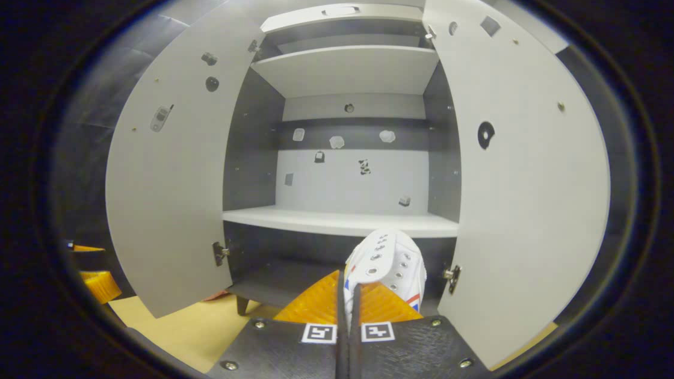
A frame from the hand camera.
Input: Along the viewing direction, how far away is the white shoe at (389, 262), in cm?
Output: Estimated at 12.6 centimeters.
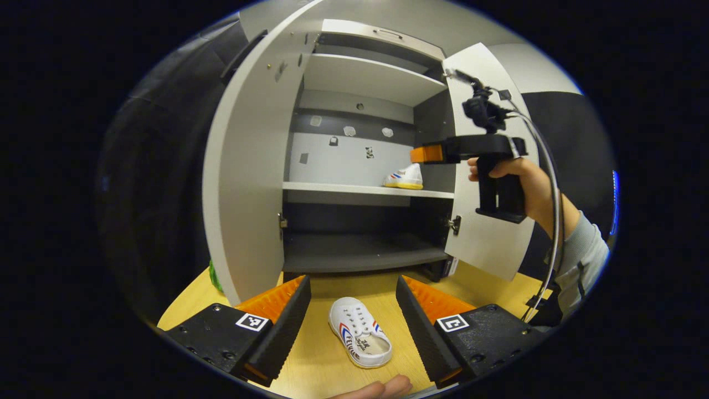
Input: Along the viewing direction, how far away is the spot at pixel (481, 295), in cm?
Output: Estimated at 33.8 centimeters.
